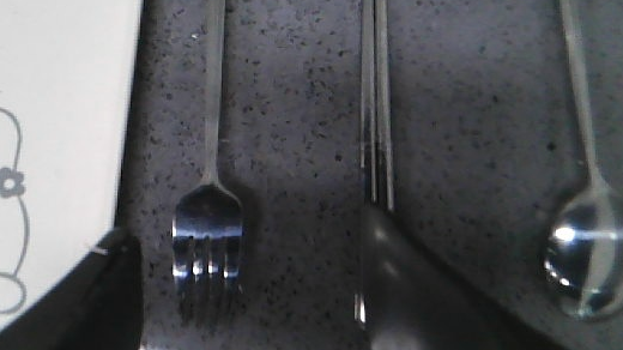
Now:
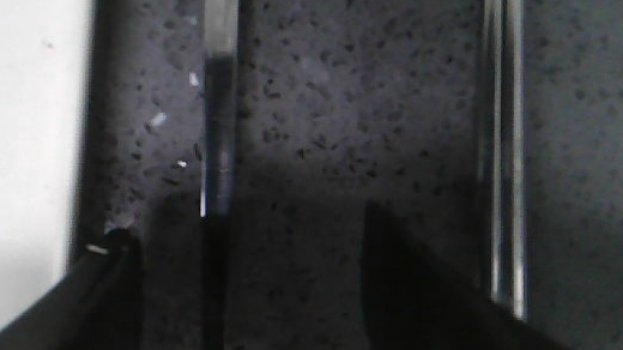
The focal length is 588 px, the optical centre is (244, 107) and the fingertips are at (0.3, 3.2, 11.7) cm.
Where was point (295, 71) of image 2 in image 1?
out of view
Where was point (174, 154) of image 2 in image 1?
[189, 30]
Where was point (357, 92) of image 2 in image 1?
out of view
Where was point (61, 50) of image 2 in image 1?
out of view
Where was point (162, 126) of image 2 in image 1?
[182, 15]
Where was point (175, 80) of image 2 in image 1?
out of view
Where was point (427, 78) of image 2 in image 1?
out of view
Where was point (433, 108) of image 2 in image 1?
[337, 9]
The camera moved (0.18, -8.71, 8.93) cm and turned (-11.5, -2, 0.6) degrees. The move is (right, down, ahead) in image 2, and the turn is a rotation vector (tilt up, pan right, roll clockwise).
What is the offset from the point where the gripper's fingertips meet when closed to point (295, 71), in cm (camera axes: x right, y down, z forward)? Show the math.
Match in image 1: out of view, so can't triangulate
Estimated depth ≈ 13.6 cm
Right of the camera = (x − centre x) × depth ÷ focal length = (295 − 244) × 13.6 ÷ 588 = 1.2 cm
Down from the camera = (y − centre y) × depth ÷ focal length = (71 − 107) × 13.6 ÷ 588 = -0.8 cm
Offset = (right, down, depth) − fingertips = (1.2, -0.8, 13.6) − (0.3, 3.2, 11.7) = (0.9, -4.0, 1.9) cm
Between the fingers? no
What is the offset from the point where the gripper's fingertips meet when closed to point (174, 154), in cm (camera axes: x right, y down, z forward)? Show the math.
Match in image 1: (189, 30)
Lens distortion: small
With the camera's turn undone = (189, 30) rotated by (11.5, 2, -0.6) degrees = (206, -94)
Parallax in y = -94 − 154 = -248 px
Pixels from centre = -94 − 107 = -201 px
Depth = (focal length × move down − pixels from centre × move ahead) ÷ parallax = (588 × (-8.71) − (-201) × 8.93) ÷ (-248) = (-5121.48 − (-1794.93)) ÷ (-248) = -3326.55 ÷ (-248) = 13.4 cm
Right of the camera = (x − centre x) × depth ÷ focal length = (174 − 244) × 13.4 ÷ 588 = -1.6 cm
Down from the camera = (y − centre y) × depth ÷ focal length = (154 − 107) × 13.4 ÷ 588 = 1.1 cm
Offset = (right, down, depth) − fingertips = (-1.6, 1.1, 13.4) − (0.3, 3.2, 11.7) = (-1.9, -2.1, 1.7) cm
Between the fingers? no
